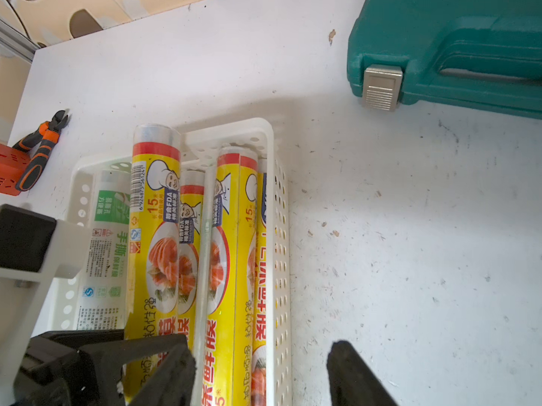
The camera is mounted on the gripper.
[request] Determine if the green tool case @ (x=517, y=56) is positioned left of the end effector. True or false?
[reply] false
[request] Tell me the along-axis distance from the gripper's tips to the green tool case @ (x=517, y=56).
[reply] 6.4 in or so.
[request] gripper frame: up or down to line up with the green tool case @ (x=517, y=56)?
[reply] Shift up.
